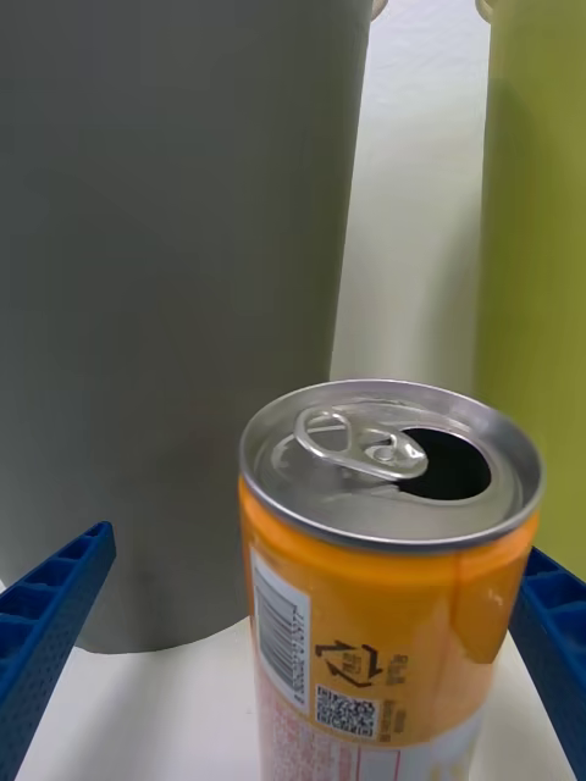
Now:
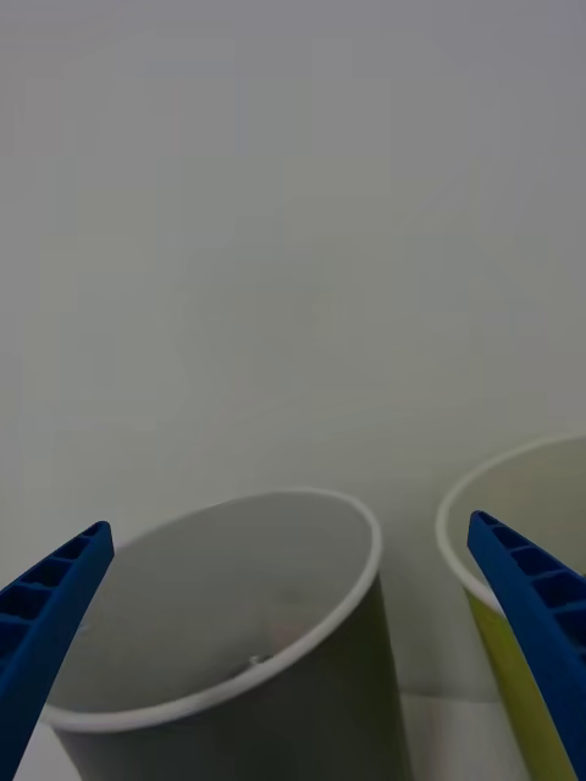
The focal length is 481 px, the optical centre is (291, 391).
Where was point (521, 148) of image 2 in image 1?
out of view
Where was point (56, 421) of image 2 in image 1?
out of view
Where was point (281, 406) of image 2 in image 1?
out of view
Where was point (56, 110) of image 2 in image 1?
out of view
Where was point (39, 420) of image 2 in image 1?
out of view
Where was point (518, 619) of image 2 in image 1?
on the gripper
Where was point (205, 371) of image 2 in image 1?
out of view
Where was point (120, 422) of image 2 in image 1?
out of view
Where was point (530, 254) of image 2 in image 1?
out of view
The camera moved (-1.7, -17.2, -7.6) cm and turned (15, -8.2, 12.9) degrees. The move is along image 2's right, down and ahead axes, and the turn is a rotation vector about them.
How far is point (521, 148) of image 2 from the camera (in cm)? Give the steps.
Match in image 1: out of view, so can't triangulate
Depth ~ 27.5 cm
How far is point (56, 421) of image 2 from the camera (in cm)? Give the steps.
Match in image 1: out of view, so can't triangulate
Depth ~ 50.6 cm
